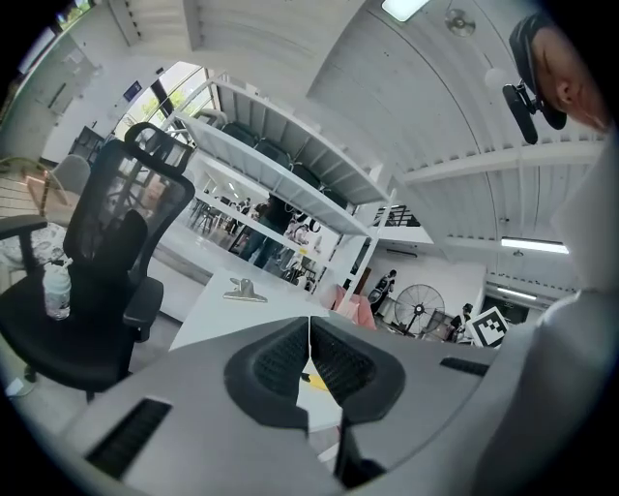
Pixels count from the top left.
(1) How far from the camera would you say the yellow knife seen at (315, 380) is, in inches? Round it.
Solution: Around 10 in.
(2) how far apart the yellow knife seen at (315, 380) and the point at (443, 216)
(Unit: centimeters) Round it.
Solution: Around 369 cm.
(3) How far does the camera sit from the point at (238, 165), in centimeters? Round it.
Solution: Around 126 cm.
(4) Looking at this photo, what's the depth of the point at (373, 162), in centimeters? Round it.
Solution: Around 198 cm.
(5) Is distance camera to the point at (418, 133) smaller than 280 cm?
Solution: Yes.
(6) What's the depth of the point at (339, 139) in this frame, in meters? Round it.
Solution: Around 1.79 m.
